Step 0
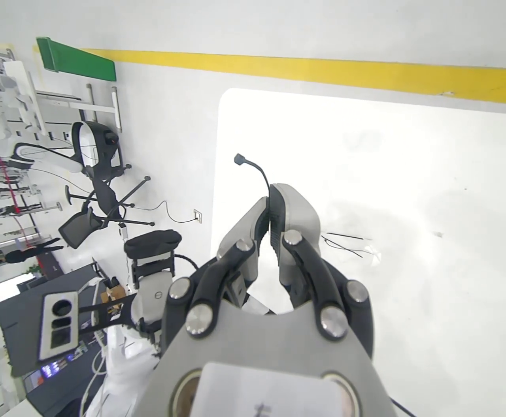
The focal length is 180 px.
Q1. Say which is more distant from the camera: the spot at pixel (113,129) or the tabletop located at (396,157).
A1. the spot at pixel (113,129)

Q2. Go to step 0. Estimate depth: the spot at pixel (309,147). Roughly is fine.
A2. roughly 0.4 m

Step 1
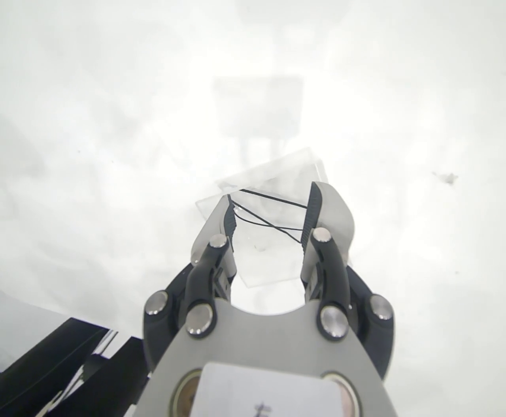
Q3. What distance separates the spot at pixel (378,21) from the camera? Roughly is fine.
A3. roughly 0.1 m

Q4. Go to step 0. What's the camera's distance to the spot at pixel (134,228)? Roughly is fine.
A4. roughly 2.8 m

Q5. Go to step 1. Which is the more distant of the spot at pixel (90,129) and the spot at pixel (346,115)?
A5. the spot at pixel (90,129)

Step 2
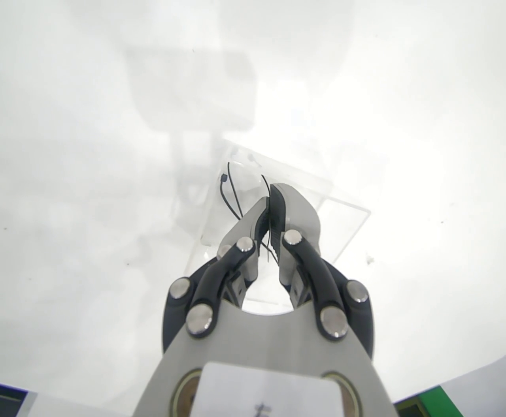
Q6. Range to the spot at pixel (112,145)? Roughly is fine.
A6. roughly 0.1 m

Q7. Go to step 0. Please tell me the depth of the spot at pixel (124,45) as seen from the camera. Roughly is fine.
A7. roughly 1.7 m

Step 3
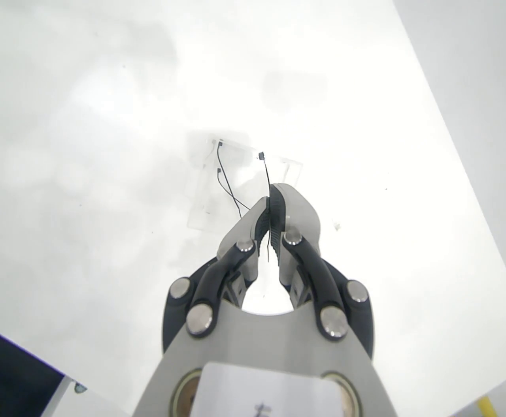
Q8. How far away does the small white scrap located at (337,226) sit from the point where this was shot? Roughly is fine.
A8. roughly 0.2 m

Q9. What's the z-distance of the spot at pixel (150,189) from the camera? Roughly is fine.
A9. roughly 0.2 m

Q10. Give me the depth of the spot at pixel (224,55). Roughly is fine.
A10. roughly 0.2 m

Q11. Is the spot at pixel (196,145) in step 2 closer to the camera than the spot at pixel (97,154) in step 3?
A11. yes

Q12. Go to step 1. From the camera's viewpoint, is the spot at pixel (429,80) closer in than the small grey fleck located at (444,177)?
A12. yes

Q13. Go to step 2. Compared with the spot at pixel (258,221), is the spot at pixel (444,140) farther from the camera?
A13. yes

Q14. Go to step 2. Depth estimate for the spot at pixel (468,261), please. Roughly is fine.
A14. roughly 0.2 m

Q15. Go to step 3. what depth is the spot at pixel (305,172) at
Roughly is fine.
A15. roughly 0.2 m

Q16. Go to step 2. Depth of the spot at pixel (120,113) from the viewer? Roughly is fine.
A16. roughly 0.1 m

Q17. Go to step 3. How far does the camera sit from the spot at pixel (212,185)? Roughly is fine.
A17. roughly 0.2 m

